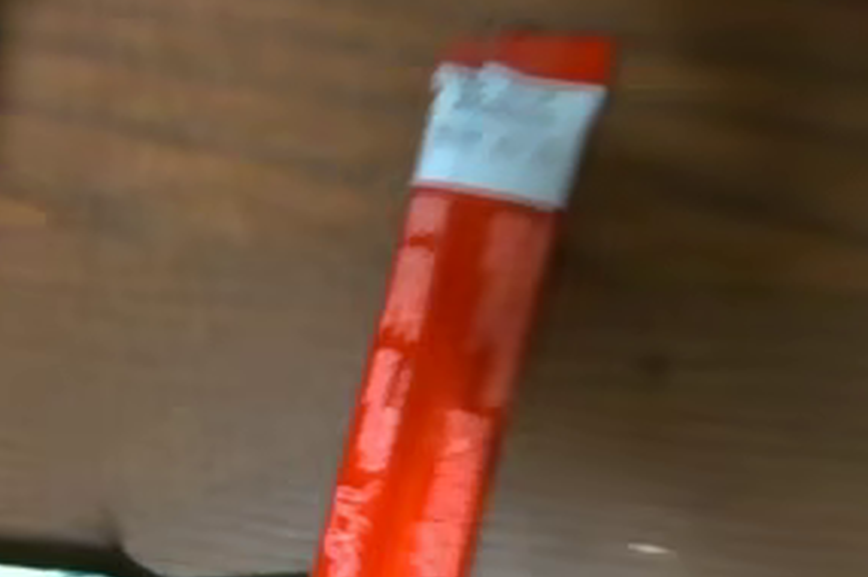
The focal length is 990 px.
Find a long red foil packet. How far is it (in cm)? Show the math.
Position in the image: (517, 83)
Edge pixels: (360, 404), (499, 439)
Apparent size = sqrt((499 - 360)**2 + (439 - 404)**2) = 143 px
Real size ~ 2.7 cm
Distance from the camera = focal length * real size / apparent size = 990 * 2.7 / 143 = 18.7 cm
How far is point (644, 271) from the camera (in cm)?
19.1
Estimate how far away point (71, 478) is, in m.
0.204
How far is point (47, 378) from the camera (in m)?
0.206
